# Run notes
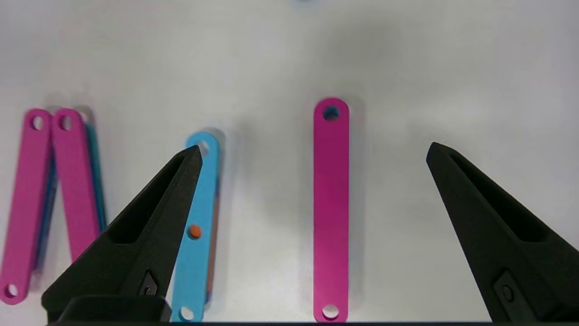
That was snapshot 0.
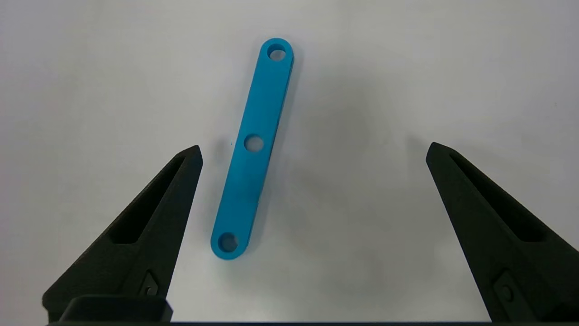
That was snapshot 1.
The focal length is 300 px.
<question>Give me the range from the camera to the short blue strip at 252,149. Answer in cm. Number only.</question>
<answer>15.5</answer>
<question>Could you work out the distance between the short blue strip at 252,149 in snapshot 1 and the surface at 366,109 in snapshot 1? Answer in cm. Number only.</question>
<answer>6.7</answer>
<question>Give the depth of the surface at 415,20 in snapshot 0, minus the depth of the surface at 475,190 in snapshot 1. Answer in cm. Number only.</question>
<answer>7.4</answer>
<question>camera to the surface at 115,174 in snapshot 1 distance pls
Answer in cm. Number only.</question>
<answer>15.8</answer>
